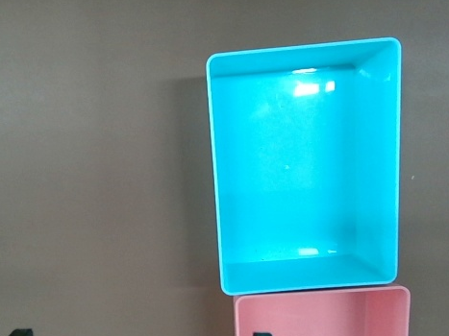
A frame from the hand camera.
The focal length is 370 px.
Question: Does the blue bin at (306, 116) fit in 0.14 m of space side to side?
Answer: No

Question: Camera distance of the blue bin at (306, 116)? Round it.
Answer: About 0.57 m

